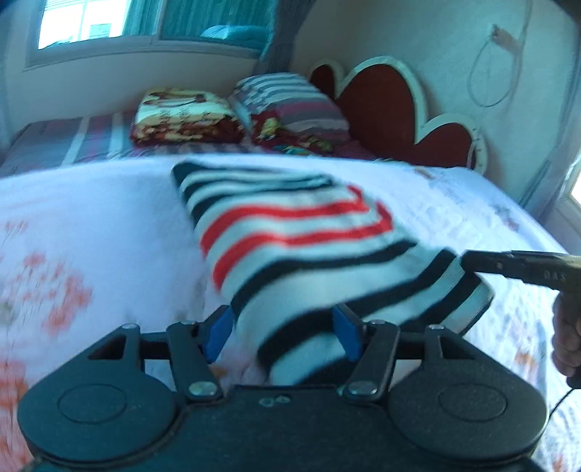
As the crow flies, the red heart-shaped headboard at 385,105 to the white bedsheet at 91,218 is 154.5 cm.
The photo places the white bedsheet at 91,218 at a depth of 22.5 cm.
Along the depth axis, the red heart-shaped headboard at 385,105 lies beyond the small knitted garment at 291,232 by 109.2 cm.
The folded patterned blanket at 185,113 sits 99.7 cm from the camera.
From the lens, the spot at pixel 369,76 is about 133.5 cm away.
Seen from the camera, the spot at pixel 352,235 lies at a depth of 24.3 cm.
